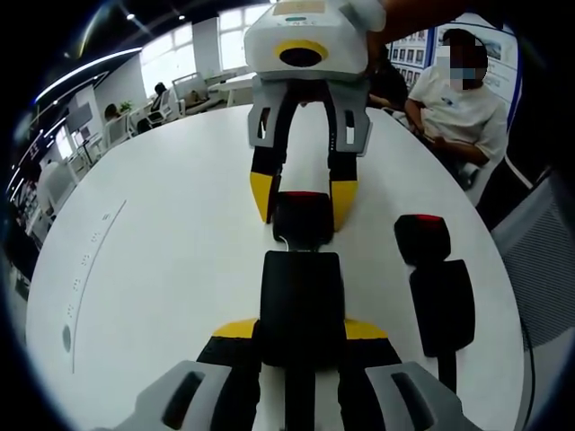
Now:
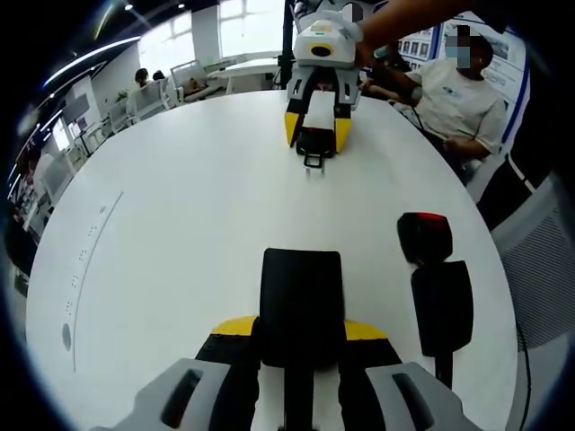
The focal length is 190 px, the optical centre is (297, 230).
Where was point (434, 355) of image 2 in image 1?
[436, 355]
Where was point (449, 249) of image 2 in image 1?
[447, 249]
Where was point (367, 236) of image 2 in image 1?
[364, 239]
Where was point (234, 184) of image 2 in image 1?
[235, 192]
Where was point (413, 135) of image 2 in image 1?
[410, 141]
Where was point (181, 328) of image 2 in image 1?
[182, 330]
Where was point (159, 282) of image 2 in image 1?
[161, 286]
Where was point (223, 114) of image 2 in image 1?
[224, 126]
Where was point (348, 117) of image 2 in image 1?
moved
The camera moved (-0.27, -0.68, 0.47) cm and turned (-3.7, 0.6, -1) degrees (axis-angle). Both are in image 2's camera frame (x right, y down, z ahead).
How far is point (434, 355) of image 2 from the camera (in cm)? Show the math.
In image 1: (436, 355)
Lens distortion: too large to triangulate
Depth ≈ 9.2 cm
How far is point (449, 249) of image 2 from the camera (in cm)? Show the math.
In image 1: (447, 249)
Lens distortion: too large to triangulate
Depth ≈ 13.3 cm
